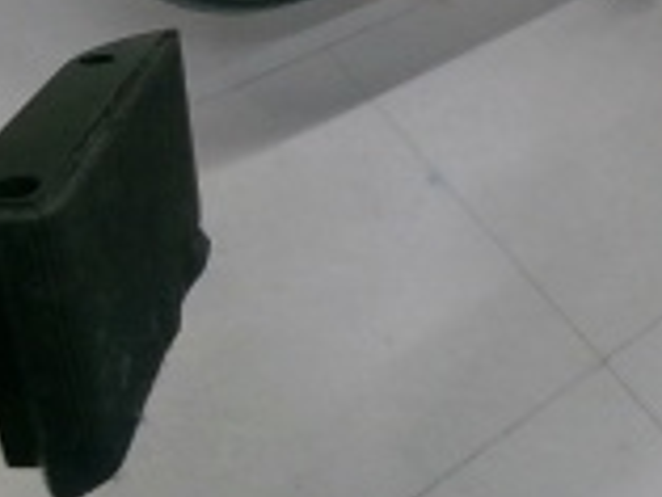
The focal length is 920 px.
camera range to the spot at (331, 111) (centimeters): 19.6
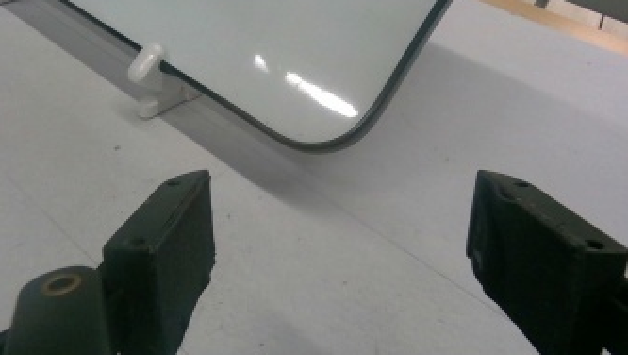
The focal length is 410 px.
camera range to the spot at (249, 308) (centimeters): 16.1
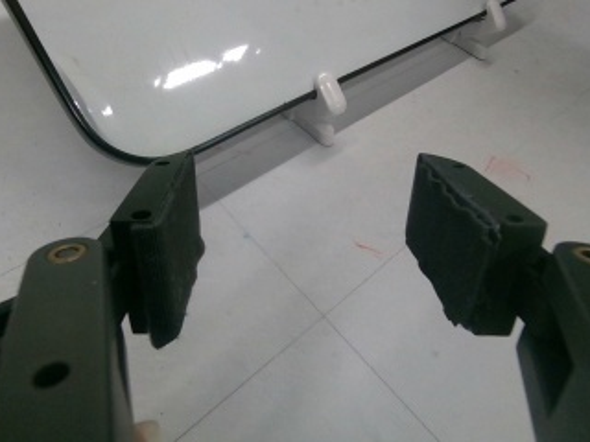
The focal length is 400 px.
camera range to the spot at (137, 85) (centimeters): 15.6
